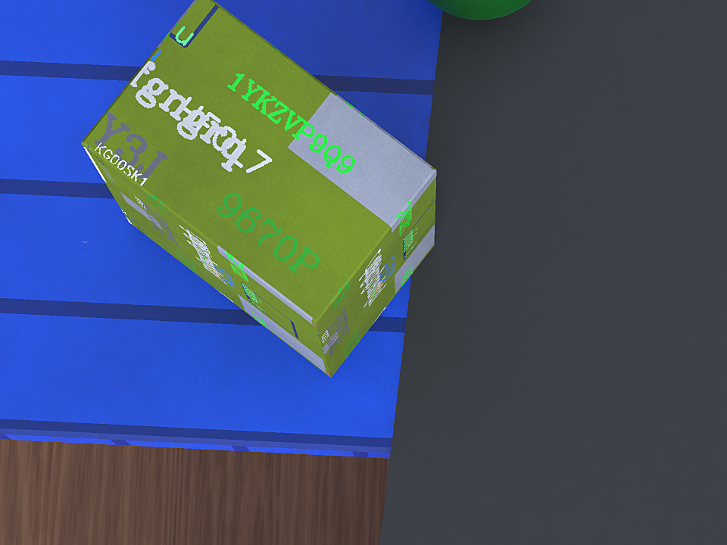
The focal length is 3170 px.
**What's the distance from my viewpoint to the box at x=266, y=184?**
The camera is 39.6 inches from the box at x=266, y=184.

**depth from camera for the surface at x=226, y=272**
42.0 inches, roughly.

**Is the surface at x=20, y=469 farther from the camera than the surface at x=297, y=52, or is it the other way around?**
It's the surface at x=20, y=469.

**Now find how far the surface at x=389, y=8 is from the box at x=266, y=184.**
That's roughly 7.9 inches.

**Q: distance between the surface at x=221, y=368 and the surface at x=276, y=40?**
Roughly 4.9 inches in a straight line.

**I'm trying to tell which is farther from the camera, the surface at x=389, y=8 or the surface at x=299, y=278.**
the surface at x=389, y=8

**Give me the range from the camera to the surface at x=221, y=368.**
I'd estimate 46.1 inches.

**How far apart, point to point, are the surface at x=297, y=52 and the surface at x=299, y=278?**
My estimate is 8.0 inches.

